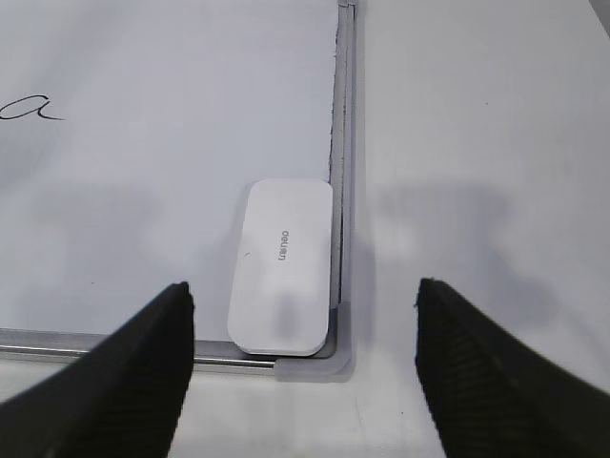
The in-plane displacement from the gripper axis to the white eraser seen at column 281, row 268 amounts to 0.012 metres to the left and 0.098 metres down.
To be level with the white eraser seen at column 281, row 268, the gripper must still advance 0.181 metres.
